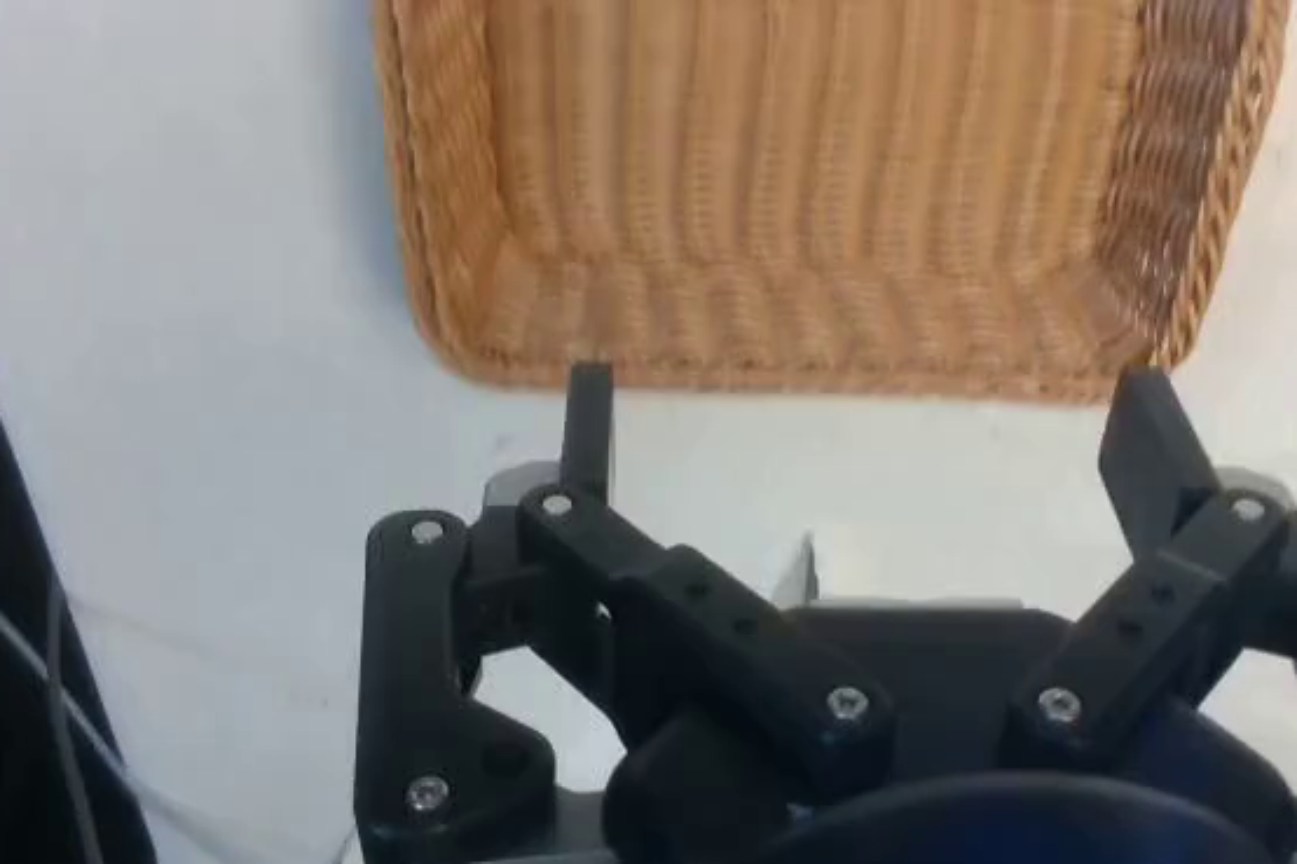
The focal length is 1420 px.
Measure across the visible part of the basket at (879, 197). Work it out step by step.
Physical size ≈ 29.6 cm
Edges: (396, 200), (1239, 200)
Size in the image = 1239 - 396 = 843 px
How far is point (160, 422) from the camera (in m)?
0.653
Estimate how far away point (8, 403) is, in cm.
64.5
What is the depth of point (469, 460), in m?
0.667
